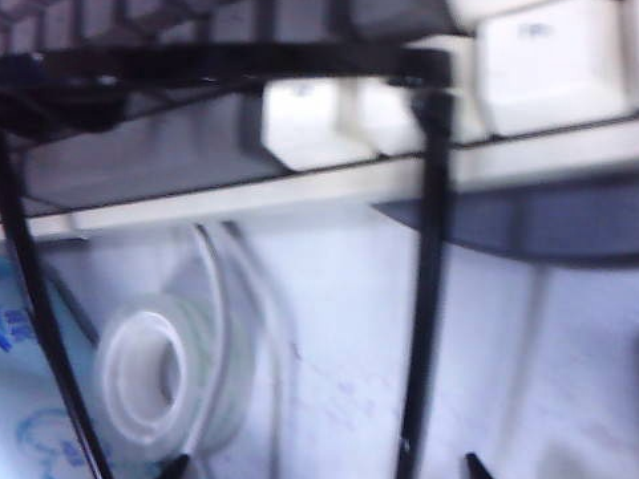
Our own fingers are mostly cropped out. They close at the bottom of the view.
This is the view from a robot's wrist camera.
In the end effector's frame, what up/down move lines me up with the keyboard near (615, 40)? up by 0.06 m
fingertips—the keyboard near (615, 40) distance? 0.08 m
